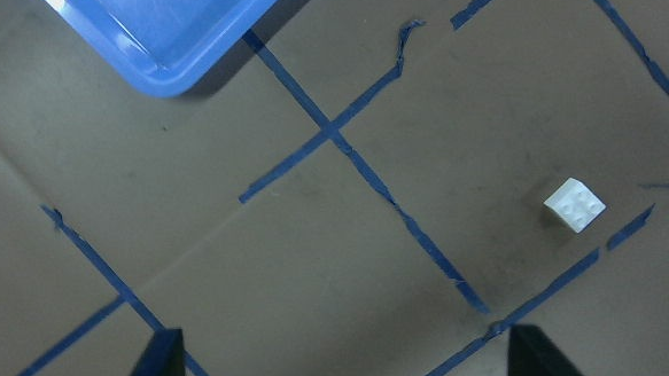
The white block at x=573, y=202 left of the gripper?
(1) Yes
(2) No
2

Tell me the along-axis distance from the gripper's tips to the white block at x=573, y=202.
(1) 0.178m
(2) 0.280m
2

